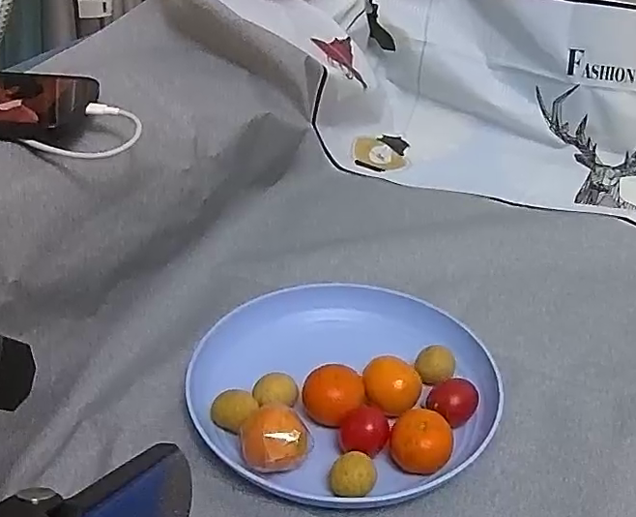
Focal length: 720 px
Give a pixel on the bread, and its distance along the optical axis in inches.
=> The camera can't see the bread from here.
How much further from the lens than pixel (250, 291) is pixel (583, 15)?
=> About 5 inches.
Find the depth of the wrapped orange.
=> About 15 inches.
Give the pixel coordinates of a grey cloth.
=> (626, 506)
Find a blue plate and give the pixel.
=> (336, 318)
